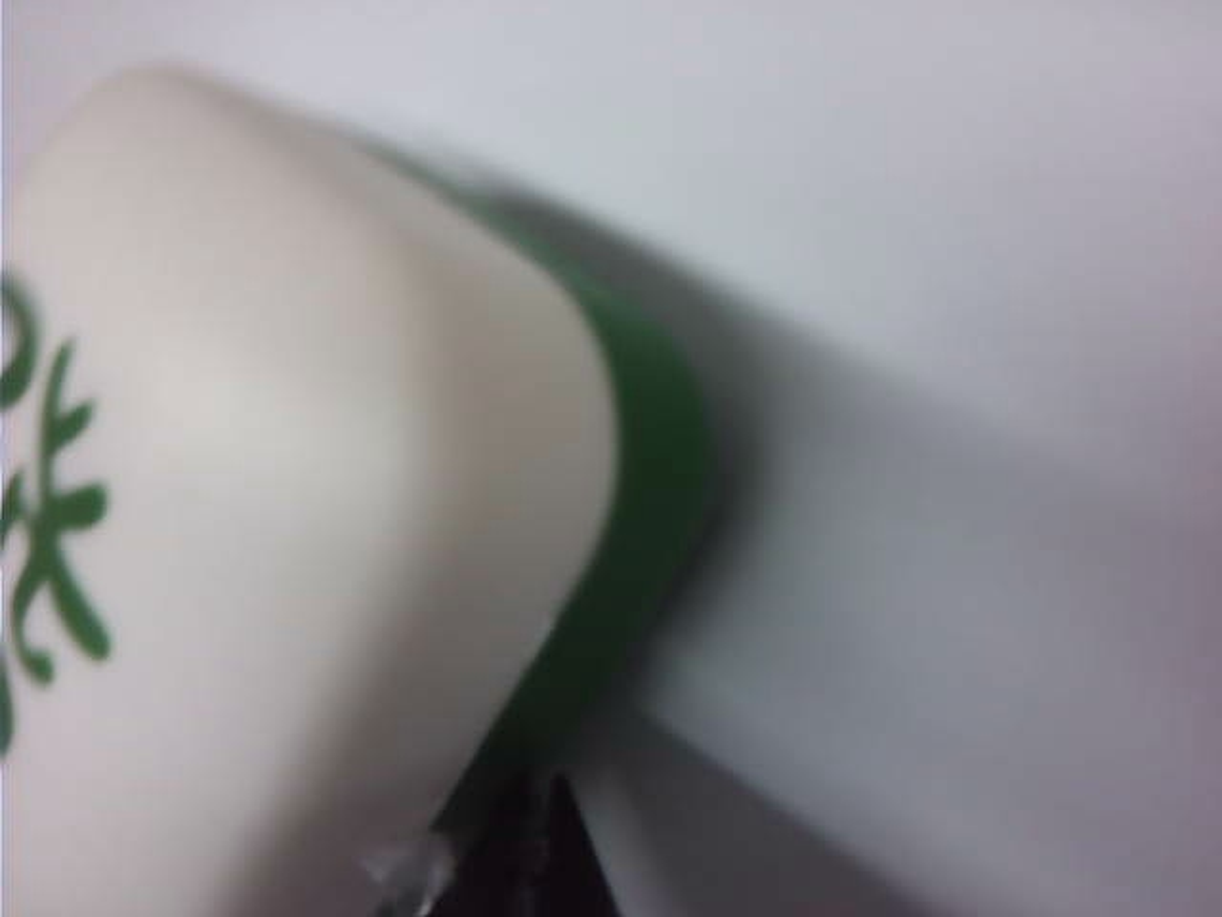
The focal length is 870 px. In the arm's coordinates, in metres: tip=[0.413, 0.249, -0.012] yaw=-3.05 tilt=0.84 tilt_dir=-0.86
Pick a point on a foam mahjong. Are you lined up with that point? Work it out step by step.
Foam mahjong: pixel (287, 497)
Where the gripper would land, going straight down: (540, 793)
Offset right in the image ≈ -0.002 m
Offset up in the image ≈ 0.030 m
Image right, in the arm's axes = (cos(yaw), sin(yaw)) = (cos(-3.05), sin(-3.05)) = (-0.996, -0.091)
Image up, in the arm's axes = (-sin(yaw), cos(yaw)) = (0.091, -0.996)
Move = offset right × image right + offset up × image up = -0.002 × (-0.996, -0.091) + 0.030 × (0.091, -0.996) = (0.005, -0.030) m
Target = tip + move = (0.413, 0.249) + (0.005, -0.030) = (0.418, 0.219) m
Distance to move = √(0.005² + (-0.030)²) = 0.030 m
Lined up (within 0.02 m)? 0.030 ≥ 0.02, so no
